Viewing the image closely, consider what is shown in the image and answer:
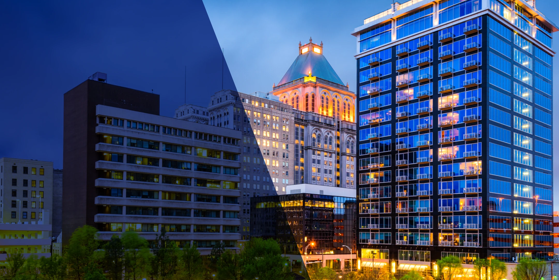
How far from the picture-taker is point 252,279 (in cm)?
6880

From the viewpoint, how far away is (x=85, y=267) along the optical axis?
78.0 metres

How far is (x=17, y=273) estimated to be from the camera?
7040 cm

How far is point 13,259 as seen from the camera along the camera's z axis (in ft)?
243

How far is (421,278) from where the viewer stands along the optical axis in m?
72.1

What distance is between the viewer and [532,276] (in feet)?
263

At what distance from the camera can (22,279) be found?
60563 mm
